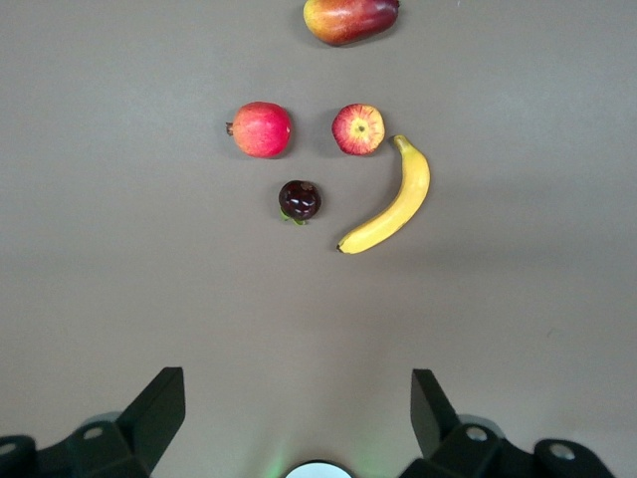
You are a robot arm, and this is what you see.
Prompt: To separate the uniformly red round fruit at (x=260, y=128) from the banana by inserting the gripper between them, on which side of the banana does it enter in the image, left or right?
Response: Left.

Prompt: To drag a selection box from the center of the banana to the center of the red-and-yellow apple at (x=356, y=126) in top-origin pixel coordinates, would the y displacement be negative or positive?
Response: Negative.

Prompt: Suppose the red-and-yellow apple is dragged straight away from the uniformly red round fruit at (x=260, y=128). Which way does it move in the camera's view, right or left?
Response: Right.

